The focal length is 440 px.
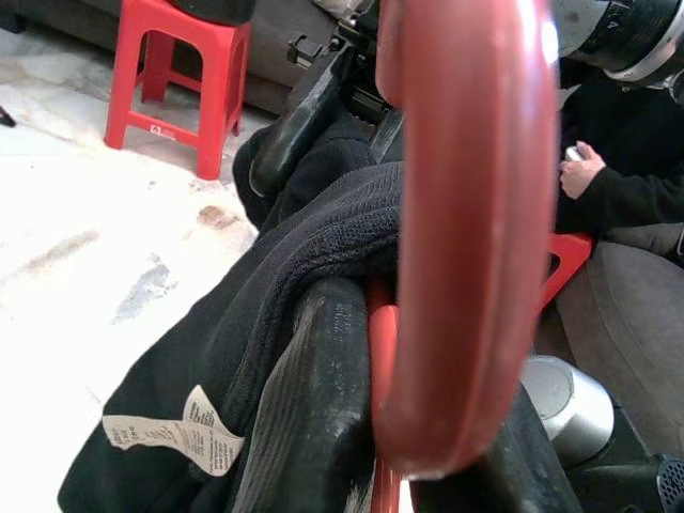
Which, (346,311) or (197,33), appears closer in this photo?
(346,311)

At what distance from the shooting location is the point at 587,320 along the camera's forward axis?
999 millimetres

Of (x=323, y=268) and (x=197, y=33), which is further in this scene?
(x=197, y=33)

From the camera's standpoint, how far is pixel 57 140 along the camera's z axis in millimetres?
1214

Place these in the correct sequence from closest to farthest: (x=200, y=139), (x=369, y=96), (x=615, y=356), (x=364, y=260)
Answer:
1. (x=364, y=260)
2. (x=369, y=96)
3. (x=615, y=356)
4. (x=200, y=139)

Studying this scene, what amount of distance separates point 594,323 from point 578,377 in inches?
30.11

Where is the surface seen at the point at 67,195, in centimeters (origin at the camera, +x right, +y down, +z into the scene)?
(-71.5, -15.5, 110.0)

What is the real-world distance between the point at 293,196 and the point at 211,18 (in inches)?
40.85

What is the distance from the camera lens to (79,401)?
80.7cm

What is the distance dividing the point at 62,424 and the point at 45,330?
20.3 centimetres

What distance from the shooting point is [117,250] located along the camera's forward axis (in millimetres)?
1046

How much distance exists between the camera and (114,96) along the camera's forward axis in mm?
1138

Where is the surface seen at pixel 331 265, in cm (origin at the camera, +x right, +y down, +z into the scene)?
(-0.3, 0.2, 8.0)

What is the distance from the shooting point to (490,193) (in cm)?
4.7

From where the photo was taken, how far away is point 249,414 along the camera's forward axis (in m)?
0.10

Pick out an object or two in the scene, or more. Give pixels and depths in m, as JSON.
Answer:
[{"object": "red hook", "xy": [470, 214], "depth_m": 0.048}]

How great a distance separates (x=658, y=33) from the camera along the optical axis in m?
0.24

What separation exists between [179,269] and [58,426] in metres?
0.42
